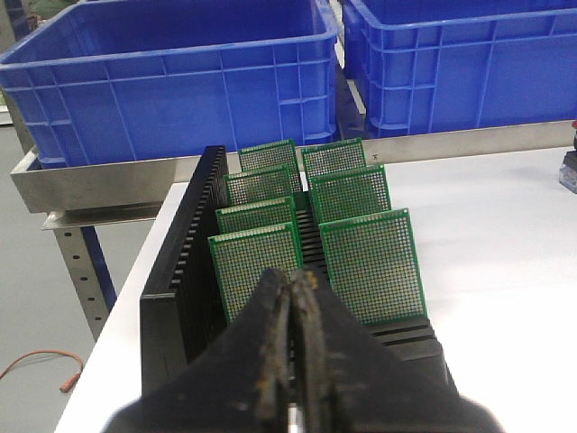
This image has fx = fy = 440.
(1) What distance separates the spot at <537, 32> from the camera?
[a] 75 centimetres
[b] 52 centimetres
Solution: b
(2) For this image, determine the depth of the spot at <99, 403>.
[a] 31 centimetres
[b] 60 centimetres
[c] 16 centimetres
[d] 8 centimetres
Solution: a
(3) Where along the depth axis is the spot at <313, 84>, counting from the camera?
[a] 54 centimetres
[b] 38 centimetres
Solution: a
